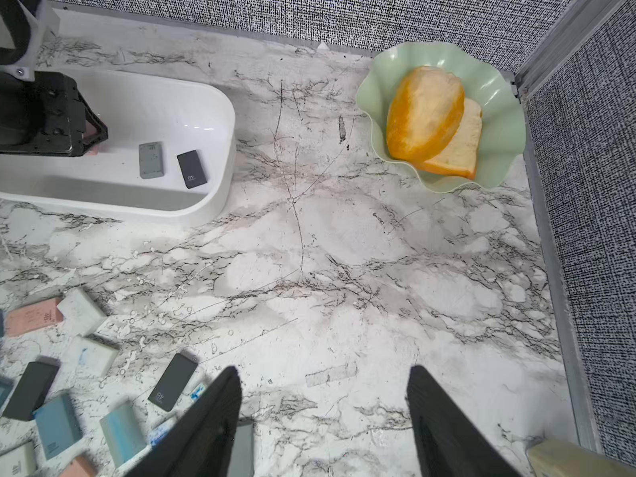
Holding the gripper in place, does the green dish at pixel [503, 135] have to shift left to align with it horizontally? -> yes
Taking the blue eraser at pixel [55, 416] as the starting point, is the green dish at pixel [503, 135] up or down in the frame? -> up
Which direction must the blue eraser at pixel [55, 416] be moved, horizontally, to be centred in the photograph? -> right
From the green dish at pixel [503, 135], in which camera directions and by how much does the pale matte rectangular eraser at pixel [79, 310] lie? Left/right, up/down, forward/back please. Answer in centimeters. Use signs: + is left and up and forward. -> (50.6, -20.2, -8.2)
